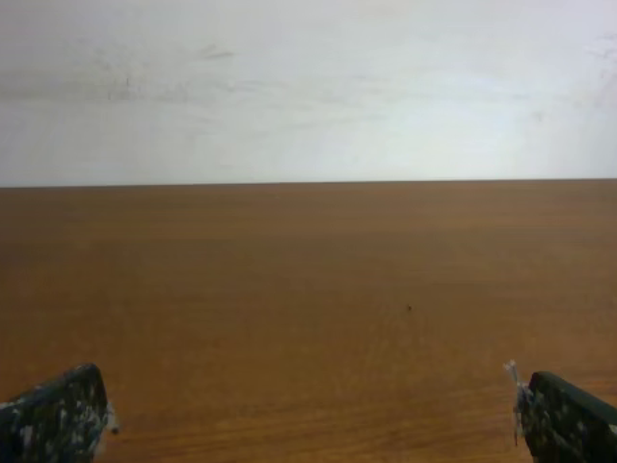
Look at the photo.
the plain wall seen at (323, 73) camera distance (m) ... 0.57
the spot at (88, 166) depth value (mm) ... 599
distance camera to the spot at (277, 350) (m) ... 0.34
